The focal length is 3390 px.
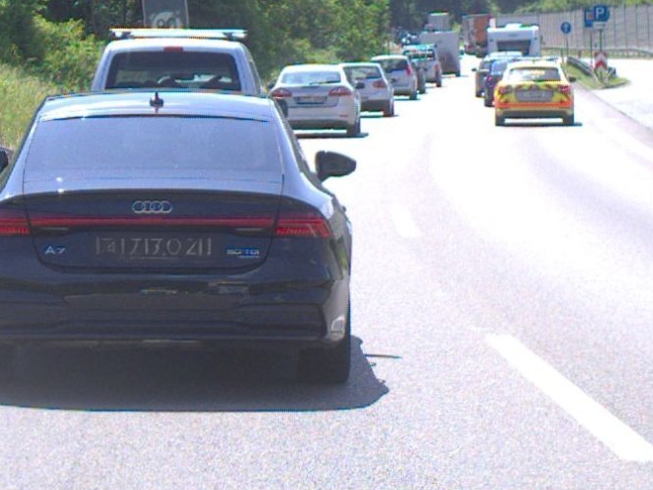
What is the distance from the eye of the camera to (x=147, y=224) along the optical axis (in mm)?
15189

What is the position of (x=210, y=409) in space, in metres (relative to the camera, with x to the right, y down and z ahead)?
(-0.52, 0.73, 15.28)

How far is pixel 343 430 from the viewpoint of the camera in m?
14.6

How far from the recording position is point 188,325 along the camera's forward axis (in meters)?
15.2

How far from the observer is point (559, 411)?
1545cm

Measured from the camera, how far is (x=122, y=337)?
50.0 ft

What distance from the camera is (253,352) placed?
50.3 feet

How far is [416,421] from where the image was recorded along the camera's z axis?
49.1 feet

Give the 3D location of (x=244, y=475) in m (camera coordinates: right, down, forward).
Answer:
(-0.31, 0.86, 12.80)

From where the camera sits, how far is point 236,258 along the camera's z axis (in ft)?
49.7

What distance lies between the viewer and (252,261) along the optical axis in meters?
15.3
